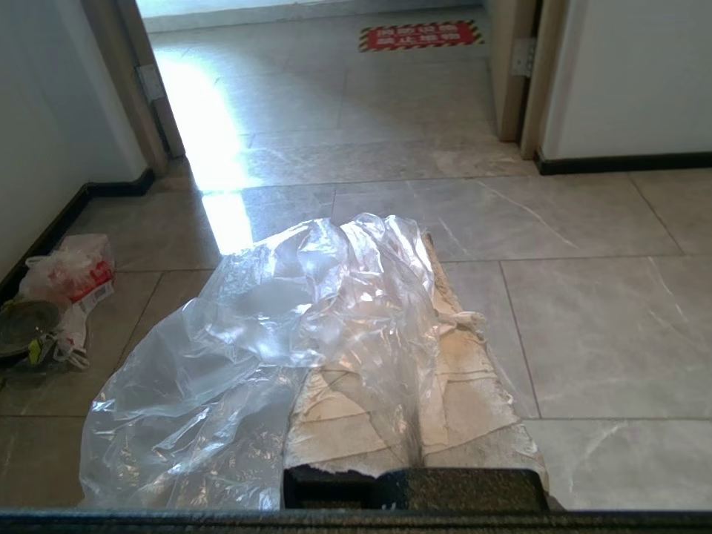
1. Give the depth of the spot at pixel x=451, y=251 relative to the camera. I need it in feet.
around 3.8ft
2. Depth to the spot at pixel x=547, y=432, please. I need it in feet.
around 2.6ft
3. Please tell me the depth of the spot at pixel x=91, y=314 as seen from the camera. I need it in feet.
around 3.5ft
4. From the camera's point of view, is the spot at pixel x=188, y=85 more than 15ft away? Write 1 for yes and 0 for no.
0
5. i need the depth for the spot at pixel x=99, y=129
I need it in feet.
around 4.4ft
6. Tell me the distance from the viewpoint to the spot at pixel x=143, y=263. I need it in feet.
around 4.0ft
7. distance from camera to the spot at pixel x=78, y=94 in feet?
around 4.2ft
